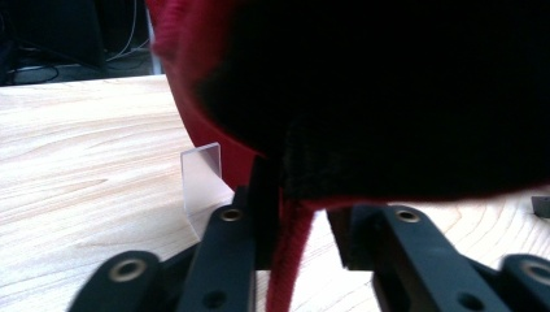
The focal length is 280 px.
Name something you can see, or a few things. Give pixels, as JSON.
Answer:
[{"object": "cloth", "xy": [391, 98]}]

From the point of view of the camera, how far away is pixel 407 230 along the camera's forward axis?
2.56 inches

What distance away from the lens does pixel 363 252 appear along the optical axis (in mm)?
74
